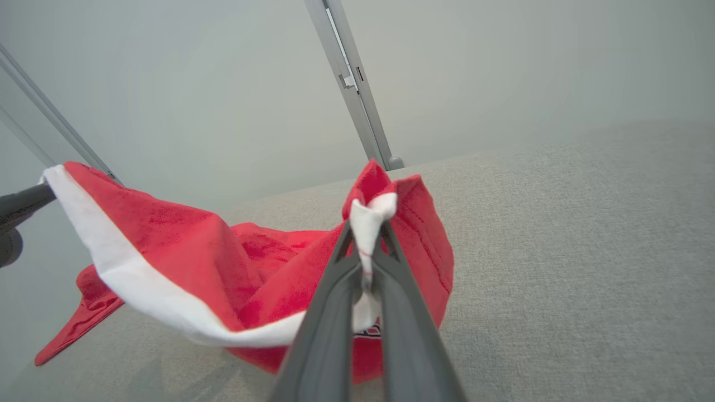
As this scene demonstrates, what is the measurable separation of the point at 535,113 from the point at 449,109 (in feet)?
0.657

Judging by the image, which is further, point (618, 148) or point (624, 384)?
point (618, 148)

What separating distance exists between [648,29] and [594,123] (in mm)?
203

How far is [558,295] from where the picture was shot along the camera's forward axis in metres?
0.201

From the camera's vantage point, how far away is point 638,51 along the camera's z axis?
1.778 feet

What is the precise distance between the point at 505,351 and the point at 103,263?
0.843ft

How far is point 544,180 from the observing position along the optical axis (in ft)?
1.008

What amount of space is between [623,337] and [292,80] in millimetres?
733

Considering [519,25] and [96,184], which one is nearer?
[96,184]

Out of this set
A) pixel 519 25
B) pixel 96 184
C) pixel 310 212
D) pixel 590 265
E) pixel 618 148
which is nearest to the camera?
pixel 96 184

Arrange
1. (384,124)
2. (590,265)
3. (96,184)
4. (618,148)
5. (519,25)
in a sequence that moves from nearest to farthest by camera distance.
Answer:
(96,184) → (590,265) → (618,148) → (519,25) → (384,124)

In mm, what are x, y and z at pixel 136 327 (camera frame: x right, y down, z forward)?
(-303, 175, 363)

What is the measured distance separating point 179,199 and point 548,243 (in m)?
1.107

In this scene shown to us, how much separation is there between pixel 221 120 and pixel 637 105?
1042mm

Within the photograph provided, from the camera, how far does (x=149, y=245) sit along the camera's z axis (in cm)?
16.4

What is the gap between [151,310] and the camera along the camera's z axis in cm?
13.7

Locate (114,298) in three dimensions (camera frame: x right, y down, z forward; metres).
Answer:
(-0.398, 0.163, 0.433)

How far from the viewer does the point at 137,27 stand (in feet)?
2.194

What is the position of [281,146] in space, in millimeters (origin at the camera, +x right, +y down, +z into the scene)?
(-225, -155, 803)

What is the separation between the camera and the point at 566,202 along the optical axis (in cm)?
26.8

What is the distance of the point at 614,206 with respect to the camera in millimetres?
244

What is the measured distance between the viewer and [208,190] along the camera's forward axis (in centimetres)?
94.7
